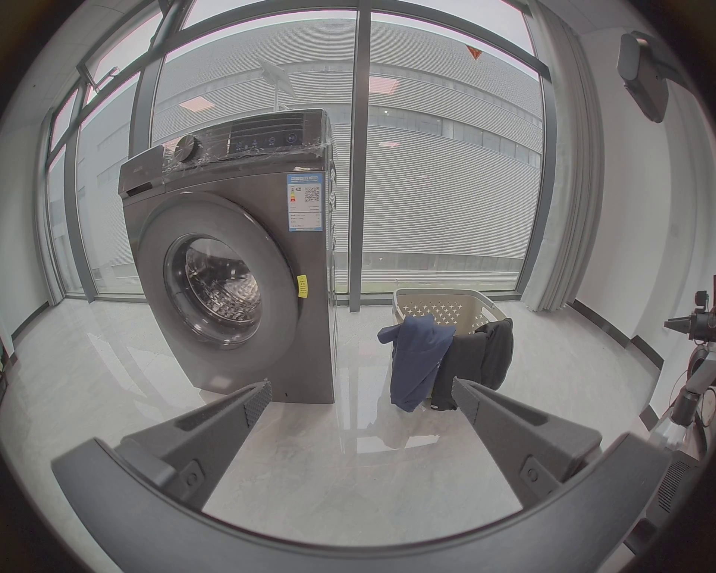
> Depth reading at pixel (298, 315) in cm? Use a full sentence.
In camera coordinates, pixel (298, 315) has a depth of 40.6 cm.
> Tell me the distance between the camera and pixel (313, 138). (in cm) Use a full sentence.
From where the picture was taken, pixel (313, 138) is about 28.8 cm away.
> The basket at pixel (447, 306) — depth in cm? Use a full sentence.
The picture puts the basket at pixel (447, 306) at a depth of 75.7 cm.
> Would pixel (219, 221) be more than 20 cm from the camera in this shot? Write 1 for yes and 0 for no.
1
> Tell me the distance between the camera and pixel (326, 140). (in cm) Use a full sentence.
In this image, the depth of pixel (326, 140) is roughly 30.2 cm.
